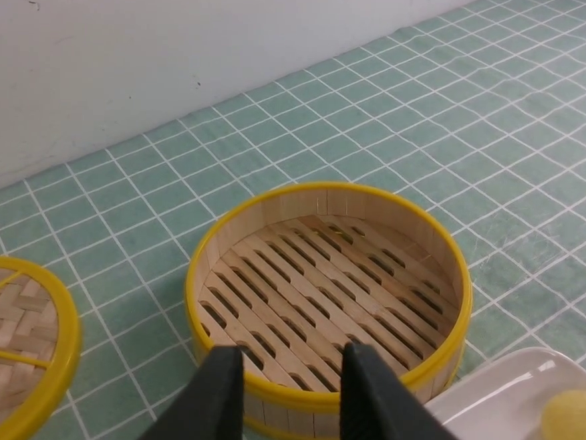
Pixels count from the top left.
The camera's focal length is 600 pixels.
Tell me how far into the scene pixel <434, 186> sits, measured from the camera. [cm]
Seen from the camera, pixel <434, 186> lies at a depth of 65.4 centimetres.

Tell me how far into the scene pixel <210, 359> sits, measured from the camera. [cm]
Seen from the camera, pixel <210, 359> lies at a depth of 10.7 centimetres.

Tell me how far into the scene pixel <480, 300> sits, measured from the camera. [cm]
Seen from the camera, pixel <480, 300> lies at a depth of 53.4 centimetres.

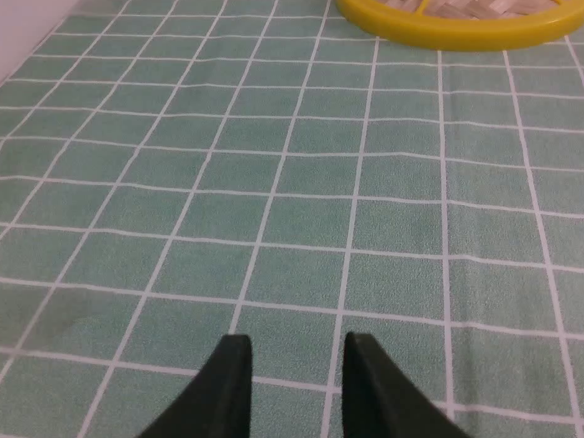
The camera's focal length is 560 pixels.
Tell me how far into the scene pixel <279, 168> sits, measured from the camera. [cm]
Seen from the camera, pixel <279, 168> lies at a depth of 32.5 centimetres.

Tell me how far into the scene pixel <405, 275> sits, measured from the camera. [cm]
Seen from the camera, pixel <405, 275> lies at a depth of 26.2 centimetres.

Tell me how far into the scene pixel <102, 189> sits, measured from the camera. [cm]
Seen from the camera, pixel <102, 189> lies at a depth of 32.0 centimetres.

